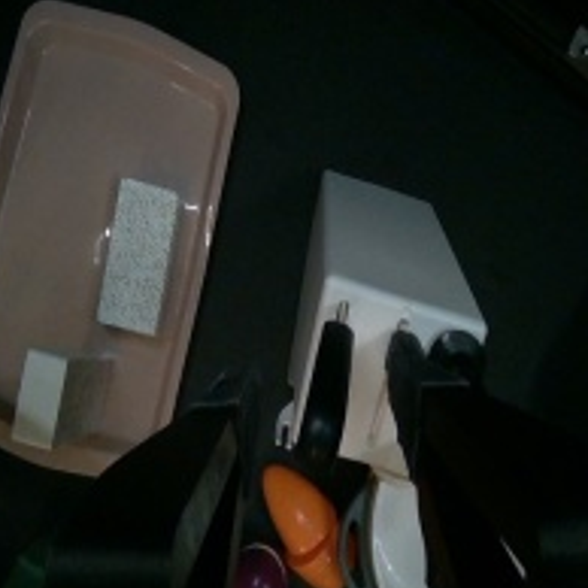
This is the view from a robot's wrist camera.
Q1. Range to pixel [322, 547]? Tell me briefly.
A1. 28.4 centimeters, roughly.

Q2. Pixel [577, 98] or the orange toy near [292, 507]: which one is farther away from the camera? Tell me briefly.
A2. Farther: pixel [577, 98]

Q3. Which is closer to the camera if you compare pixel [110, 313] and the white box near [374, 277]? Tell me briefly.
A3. Pretty sure it's the white box near [374, 277].

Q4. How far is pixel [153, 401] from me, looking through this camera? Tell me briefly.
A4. About 31.5 centimeters.

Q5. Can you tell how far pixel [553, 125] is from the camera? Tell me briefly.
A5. About 35.5 centimeters.

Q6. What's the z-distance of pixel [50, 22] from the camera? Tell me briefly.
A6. I'd say 32.6 centimeters.

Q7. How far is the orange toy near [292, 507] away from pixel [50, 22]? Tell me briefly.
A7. 28.8 centimeters or so.

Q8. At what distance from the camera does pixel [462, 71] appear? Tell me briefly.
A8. Close to 35.5 centimeters.

